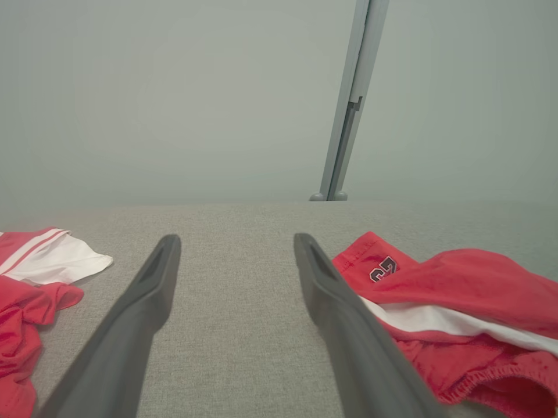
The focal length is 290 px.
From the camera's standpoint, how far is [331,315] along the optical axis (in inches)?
3.00

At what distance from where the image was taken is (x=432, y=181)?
92.4cm

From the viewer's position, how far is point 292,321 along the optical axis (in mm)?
275

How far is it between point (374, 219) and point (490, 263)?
0.209 metres

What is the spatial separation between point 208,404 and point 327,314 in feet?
0.607

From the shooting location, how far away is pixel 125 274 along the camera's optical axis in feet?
0.990

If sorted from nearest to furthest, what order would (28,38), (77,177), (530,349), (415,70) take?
(530,349) → (28,38) → (77,177) → (415,70)

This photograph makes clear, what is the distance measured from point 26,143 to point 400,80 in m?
0.899

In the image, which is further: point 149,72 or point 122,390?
point 149,72

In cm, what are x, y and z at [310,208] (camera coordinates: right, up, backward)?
(5.2, 0.1, -49.4)

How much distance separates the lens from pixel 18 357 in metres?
0.184

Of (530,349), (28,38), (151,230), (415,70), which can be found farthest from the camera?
(415,70)

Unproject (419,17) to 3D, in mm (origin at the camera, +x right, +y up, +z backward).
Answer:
(317, 432, -689)

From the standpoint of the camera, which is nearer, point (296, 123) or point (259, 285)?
point (259, 285)

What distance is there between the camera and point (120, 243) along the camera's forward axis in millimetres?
353

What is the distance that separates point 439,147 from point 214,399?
889 mm

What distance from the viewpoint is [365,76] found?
0.729 m

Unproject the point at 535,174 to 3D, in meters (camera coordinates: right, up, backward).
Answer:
(0.825, 0.111, -1.000)

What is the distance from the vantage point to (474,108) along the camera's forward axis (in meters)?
0.832

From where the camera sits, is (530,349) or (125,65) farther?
(125,65)

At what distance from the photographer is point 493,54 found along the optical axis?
0.770 m

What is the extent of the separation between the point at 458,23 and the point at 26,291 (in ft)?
3.123

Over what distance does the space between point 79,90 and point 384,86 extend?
707 millimetres
